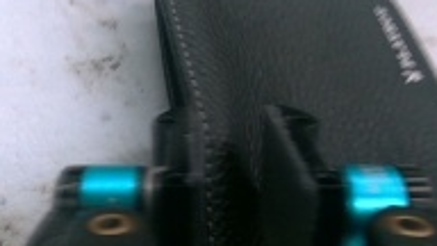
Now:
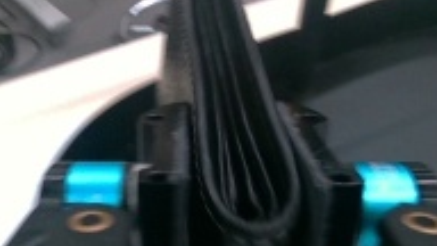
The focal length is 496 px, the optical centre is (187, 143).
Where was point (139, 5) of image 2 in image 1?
out of view
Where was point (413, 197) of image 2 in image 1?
on the gripper
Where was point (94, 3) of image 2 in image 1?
out of view
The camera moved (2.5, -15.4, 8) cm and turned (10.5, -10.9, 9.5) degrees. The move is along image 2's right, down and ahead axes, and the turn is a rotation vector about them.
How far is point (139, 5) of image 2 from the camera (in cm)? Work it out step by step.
Match in image 1: out of view, so can't triangulate
Estimated depth: about 153.6 cm
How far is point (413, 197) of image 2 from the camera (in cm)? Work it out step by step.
Match in image 1: it moves with the camera, so can't triangulate
Estimated depth: about 8.3 cm
